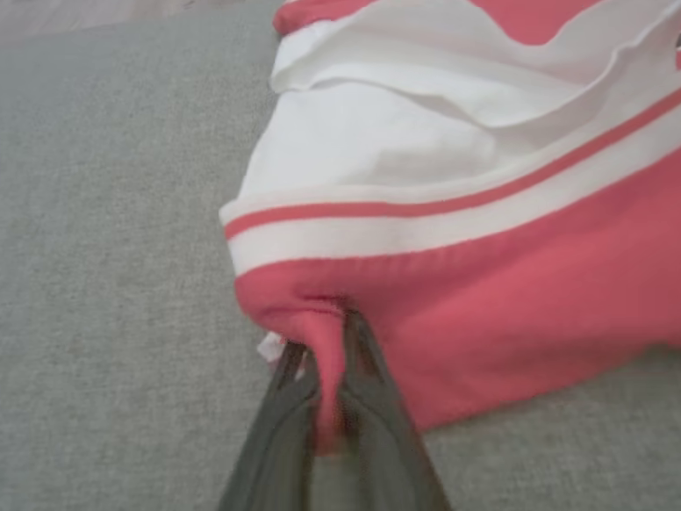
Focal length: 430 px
how far apart the spot at pixel <468, 471> and the spot at pixel <45, 14>
(in millimeters) Tell me briefly.

I get 1545 millimetres.

how far apart the spot at pixel <37, 446> and the spot at pixel <629, 357>
(in millimeters) Tell me briefly.

I get 146 millimetres.

how far apart the spot at pixel <385, 270> and the spot at pixel <75, 170>
(in millimeters) Tell me briefly.

I get 134 millimetres.

Where along the depth axis is the spot at pixel <468, 471>, counting from the camera (millimeters)? Tell me briefly.

The camera is 89 millimetres from the spot at pixel <468, 471>.

In this picture, how far from the camera is the spot at pixel <45, 14> (millimeters)? Tell me briefly.

Looks like 1175 millimetres.

Depth estimate for the spot at pixel <629, 357>, please. (in millimeters) Tell me briefly.

Estimated at 101 millimetres.

Let me know the depth of the spot at pixel <80, 87>. (in millimeters) Tell me briefly.

It's roughly 209 millimetres from the lens.

